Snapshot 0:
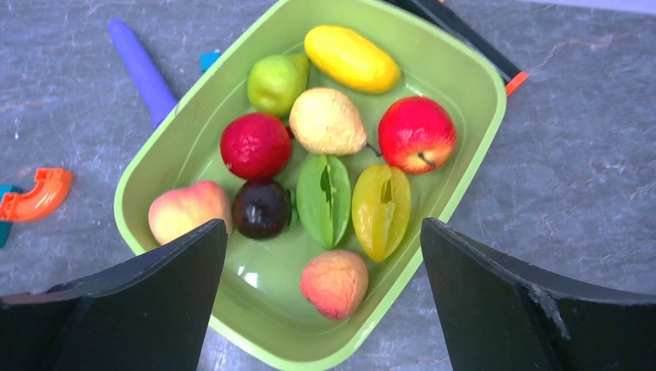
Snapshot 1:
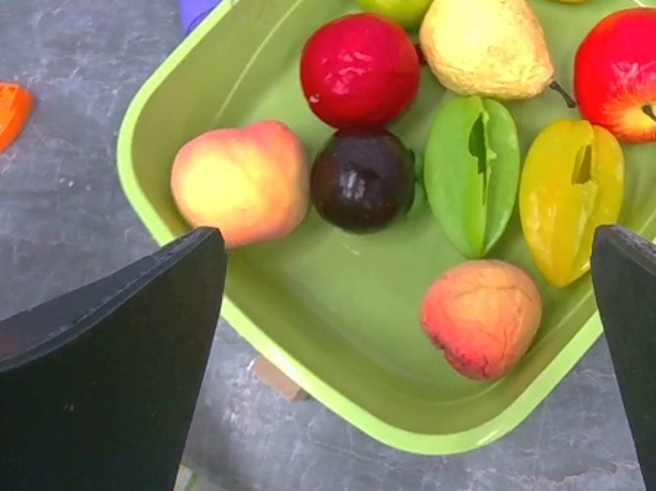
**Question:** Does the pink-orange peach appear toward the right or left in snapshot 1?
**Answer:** right

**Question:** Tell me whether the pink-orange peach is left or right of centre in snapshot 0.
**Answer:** left

